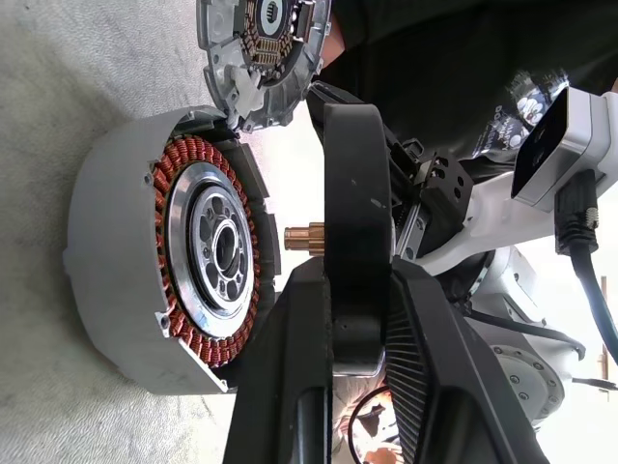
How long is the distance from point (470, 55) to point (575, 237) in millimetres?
553

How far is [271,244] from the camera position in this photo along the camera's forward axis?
17.2 centimetres

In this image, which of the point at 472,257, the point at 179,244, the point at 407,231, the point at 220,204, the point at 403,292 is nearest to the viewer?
the point at 403,292

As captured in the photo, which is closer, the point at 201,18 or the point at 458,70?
the point at 201,18

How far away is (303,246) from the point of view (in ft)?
0.346

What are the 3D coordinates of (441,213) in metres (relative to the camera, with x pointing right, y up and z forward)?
(0.064, 0.010, 0.189)

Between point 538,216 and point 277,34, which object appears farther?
point 538,216

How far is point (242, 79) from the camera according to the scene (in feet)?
0.444

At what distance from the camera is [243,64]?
135 mm

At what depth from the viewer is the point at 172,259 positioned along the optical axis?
104 mm

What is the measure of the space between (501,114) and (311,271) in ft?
2.187

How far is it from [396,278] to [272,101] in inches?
4.31

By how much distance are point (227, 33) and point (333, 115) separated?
0.056 m

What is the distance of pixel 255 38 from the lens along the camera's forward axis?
141mm

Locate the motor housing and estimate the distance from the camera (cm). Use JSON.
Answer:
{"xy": [208, 255], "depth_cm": 11.9}

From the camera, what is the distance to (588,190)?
0.136m

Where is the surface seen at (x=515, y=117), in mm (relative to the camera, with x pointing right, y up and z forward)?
(339, 196, 630)

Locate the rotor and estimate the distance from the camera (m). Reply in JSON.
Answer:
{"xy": [356, 222], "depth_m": 0.081}

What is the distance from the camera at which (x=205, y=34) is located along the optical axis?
0.366 ft
